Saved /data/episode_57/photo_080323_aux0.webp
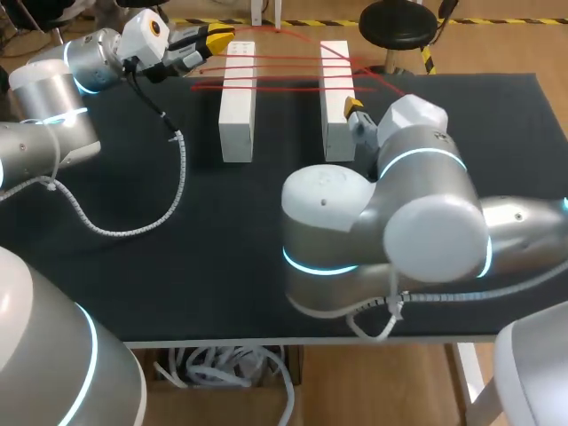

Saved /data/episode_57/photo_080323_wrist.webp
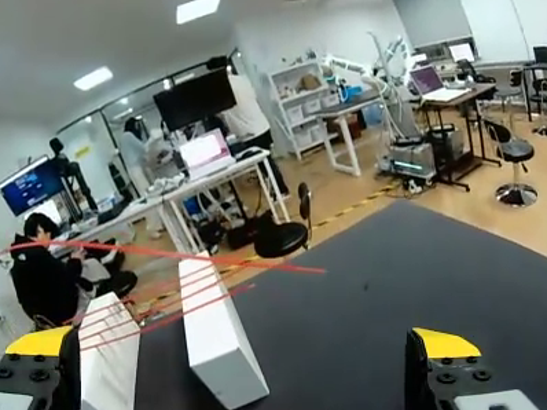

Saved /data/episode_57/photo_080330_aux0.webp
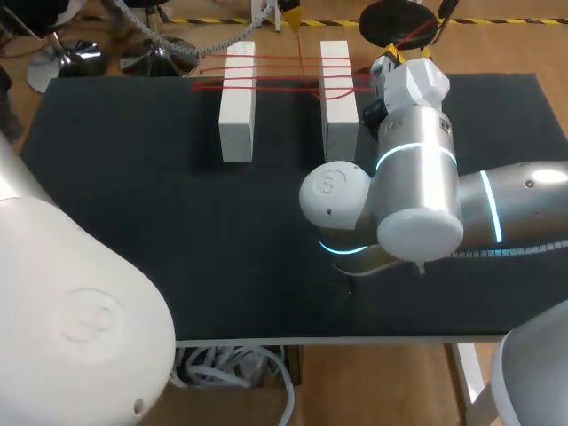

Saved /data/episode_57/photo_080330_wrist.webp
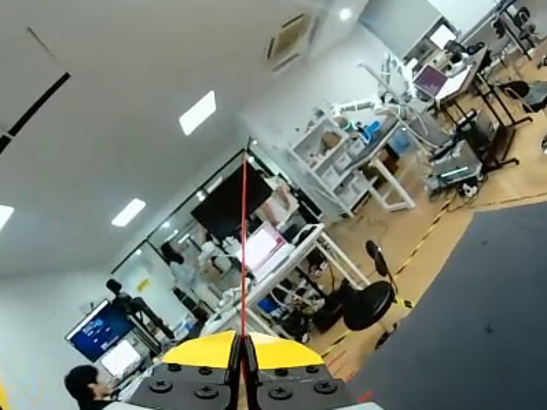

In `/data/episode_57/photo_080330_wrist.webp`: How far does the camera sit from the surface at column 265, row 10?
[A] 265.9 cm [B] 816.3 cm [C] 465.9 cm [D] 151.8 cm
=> [A]
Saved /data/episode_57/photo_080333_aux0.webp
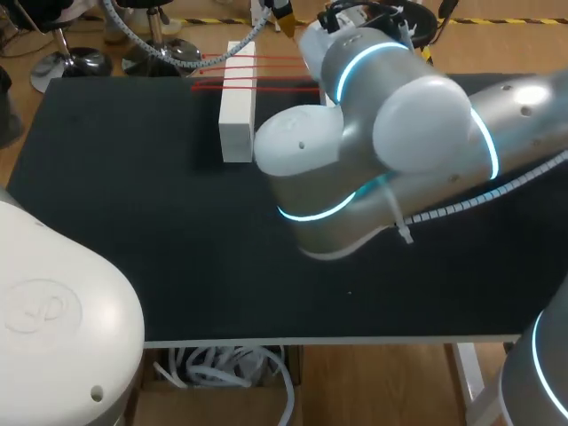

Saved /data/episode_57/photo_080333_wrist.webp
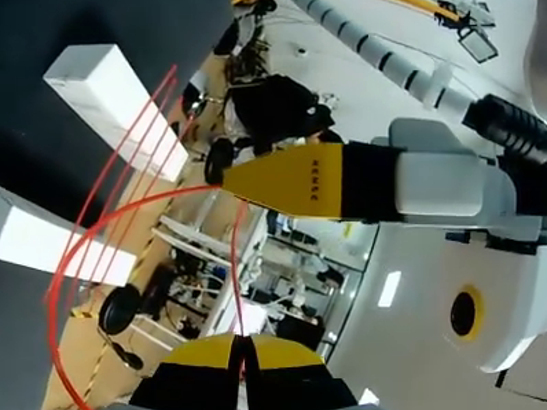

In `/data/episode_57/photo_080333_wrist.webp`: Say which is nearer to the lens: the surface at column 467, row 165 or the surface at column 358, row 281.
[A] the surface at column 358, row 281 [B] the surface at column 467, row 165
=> [B]
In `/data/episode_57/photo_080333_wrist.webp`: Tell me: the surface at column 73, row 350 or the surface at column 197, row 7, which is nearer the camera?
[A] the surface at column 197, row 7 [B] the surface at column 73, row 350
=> [A]
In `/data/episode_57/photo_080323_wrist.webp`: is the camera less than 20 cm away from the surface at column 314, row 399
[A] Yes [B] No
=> [B]
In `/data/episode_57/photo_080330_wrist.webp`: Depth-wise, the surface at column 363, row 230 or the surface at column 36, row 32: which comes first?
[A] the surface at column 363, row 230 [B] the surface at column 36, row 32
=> [B]
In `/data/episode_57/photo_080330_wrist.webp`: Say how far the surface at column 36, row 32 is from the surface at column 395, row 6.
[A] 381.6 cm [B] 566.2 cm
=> [B]
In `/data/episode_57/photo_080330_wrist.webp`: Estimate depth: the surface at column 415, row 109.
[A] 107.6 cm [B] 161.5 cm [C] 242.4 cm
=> [C]
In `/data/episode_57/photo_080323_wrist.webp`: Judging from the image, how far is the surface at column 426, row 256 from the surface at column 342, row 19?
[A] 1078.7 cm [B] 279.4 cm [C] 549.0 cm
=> [C]
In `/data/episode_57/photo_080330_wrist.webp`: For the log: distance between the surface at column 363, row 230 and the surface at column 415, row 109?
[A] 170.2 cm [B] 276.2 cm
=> [A]
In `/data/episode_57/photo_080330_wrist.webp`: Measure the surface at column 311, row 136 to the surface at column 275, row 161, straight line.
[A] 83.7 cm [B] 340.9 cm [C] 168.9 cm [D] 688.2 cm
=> [A]
